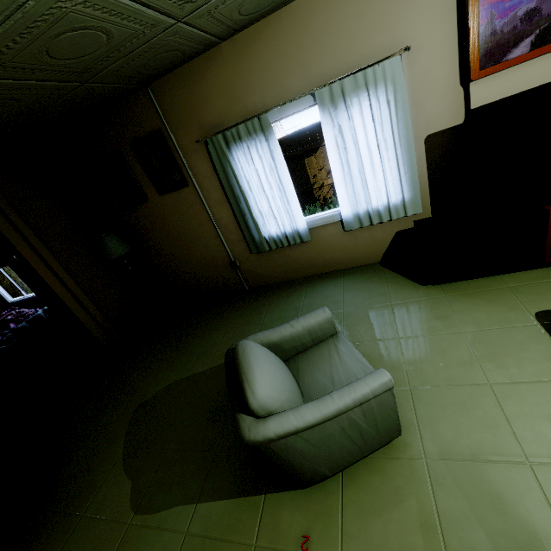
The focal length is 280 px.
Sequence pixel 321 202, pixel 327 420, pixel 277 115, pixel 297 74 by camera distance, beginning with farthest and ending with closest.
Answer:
pixel 321 202 → pixel 277 115 → pixel 297 74 → pixel 327 420

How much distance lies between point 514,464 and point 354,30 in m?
3.42

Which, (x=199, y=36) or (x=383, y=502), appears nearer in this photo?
(x=383, y=502)

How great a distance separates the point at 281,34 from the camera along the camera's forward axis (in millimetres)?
2593

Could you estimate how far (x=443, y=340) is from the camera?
2.30 meters

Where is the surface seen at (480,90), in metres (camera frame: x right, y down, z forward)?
(1.81, -1.63, 2.43)

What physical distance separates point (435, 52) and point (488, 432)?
3023 millimetres

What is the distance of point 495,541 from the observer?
130 cm

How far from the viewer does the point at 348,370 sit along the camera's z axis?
180 cm

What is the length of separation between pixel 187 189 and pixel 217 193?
0.41 metres

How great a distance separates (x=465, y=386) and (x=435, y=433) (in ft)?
1.39

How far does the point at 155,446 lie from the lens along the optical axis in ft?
8.00

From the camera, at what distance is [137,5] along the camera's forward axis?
5.22ft

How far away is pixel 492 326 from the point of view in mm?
2252

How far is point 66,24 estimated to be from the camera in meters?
1.49

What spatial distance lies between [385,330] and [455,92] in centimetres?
230

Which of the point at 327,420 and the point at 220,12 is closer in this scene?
the point at 327,420

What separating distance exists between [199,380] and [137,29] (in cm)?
297

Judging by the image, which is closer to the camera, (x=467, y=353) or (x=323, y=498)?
(x=323, y=498)

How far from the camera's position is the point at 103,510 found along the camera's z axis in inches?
83.1

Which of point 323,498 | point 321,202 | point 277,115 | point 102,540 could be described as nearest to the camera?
point 323,498

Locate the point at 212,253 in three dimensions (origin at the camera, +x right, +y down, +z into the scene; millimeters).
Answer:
(-931, -329, 4109)

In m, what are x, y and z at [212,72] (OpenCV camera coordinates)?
(-0.66, -2.11, 2.87)
